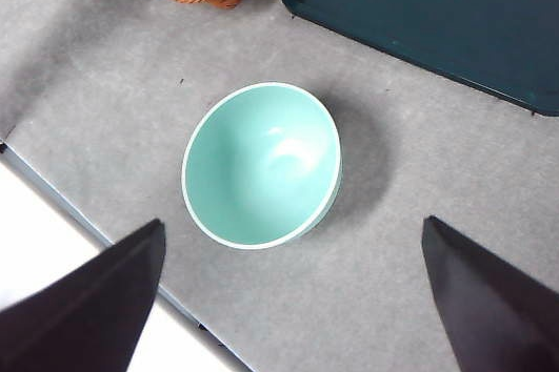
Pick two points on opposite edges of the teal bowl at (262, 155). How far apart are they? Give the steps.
True size ≈ 12.0 cm
Edges: (261, 84), (261, 248)
Size in pixels = 248 - 84 = 164 px
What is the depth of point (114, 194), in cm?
43.3
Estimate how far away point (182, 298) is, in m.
0.373
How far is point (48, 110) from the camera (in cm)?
50.5
